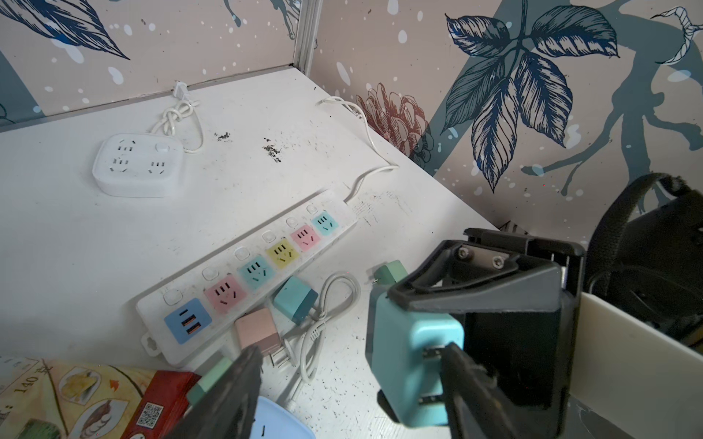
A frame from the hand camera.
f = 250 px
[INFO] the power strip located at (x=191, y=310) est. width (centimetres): 8
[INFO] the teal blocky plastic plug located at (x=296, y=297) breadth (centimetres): 4
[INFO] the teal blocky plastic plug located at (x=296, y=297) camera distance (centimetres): 32
